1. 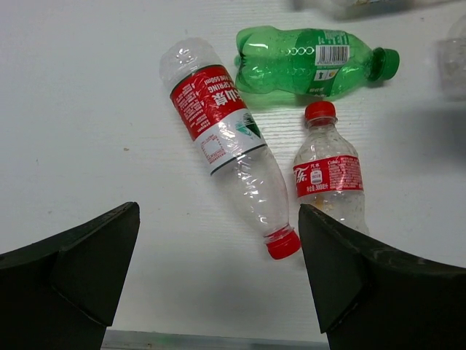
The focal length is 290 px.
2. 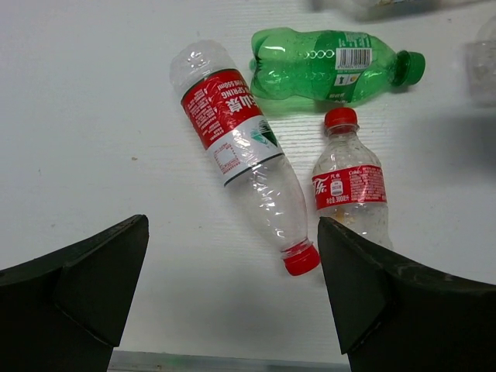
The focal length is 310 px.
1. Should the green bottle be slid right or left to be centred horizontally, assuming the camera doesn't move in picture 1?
left
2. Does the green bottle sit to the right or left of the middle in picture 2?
right
